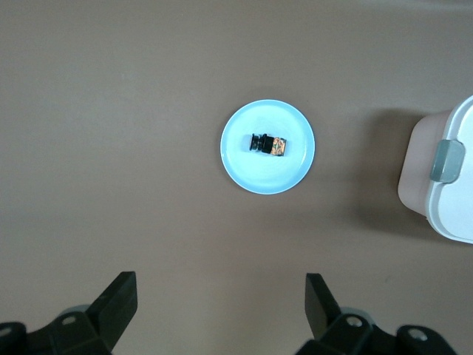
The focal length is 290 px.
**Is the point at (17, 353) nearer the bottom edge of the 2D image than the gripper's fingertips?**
yes

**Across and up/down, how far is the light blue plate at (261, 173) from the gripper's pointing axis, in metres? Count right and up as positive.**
(0.057, 0.040)

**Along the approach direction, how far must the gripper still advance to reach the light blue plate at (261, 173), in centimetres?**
42.8

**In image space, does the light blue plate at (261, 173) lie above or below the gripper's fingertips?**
above

